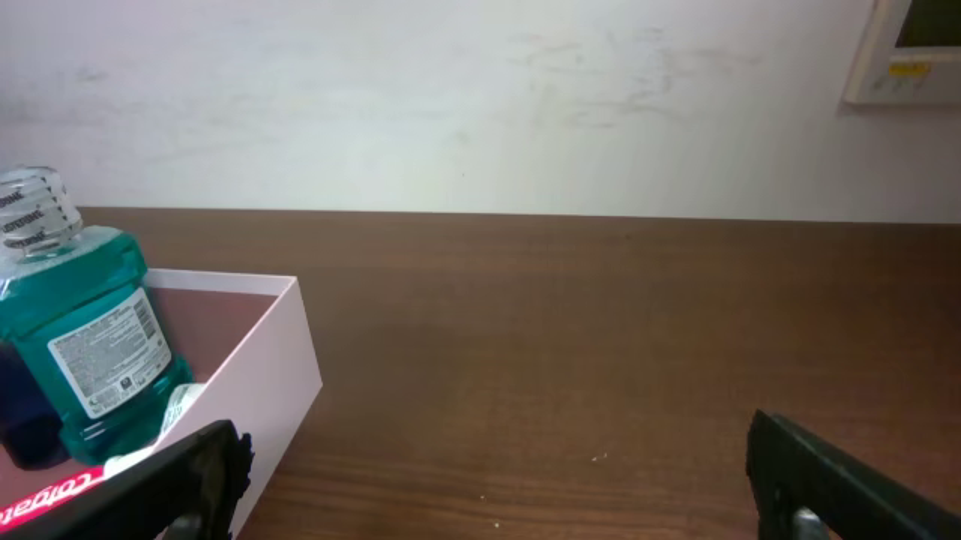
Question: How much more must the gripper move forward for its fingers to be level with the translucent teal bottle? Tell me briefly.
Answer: 152 mm forward.

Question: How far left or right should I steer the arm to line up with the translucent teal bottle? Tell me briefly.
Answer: 215 mm left.

